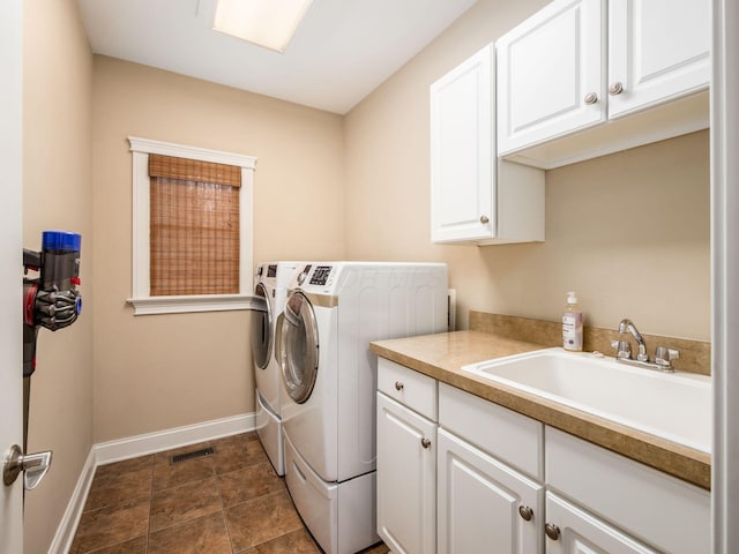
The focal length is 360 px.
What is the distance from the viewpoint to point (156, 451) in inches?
95.9

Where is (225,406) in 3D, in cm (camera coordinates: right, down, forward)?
(-108, 98, 269)

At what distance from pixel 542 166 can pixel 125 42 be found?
2.51m

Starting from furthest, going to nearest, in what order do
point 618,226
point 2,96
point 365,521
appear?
1. point 365,521
2. point 618,226
3. point 2,96

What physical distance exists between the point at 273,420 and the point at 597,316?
1857 millimetres

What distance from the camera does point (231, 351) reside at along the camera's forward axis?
106 inches

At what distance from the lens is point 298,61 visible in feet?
7.80

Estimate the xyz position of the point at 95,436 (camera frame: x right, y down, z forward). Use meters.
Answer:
(-1.76, 1.03, 2.29)

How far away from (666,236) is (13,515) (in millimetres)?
1781

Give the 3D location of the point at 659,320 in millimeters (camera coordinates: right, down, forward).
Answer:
(989, 147, 1213)

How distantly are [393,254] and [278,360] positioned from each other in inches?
42.4

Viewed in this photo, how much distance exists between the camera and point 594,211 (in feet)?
4.60

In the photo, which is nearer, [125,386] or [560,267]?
[560,267]

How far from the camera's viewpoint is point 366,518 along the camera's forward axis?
161 cm

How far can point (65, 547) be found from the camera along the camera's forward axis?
156 cm

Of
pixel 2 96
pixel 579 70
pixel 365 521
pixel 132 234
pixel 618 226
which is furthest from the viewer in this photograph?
pixel 132 234

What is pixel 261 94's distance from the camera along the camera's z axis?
2.80m

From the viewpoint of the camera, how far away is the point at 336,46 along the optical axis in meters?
2.23

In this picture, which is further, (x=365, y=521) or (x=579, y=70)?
(x=365, y=521)

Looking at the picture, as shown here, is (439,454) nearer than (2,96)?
No

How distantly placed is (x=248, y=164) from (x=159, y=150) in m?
0.59

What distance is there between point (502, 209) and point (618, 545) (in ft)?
3.58

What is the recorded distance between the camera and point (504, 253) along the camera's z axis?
1.77 m
